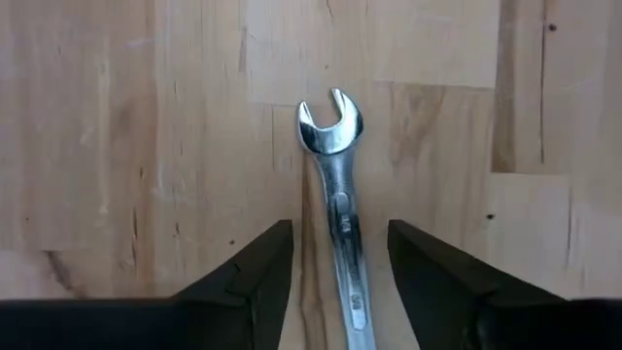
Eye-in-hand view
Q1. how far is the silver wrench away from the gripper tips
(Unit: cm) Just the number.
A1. 3.1

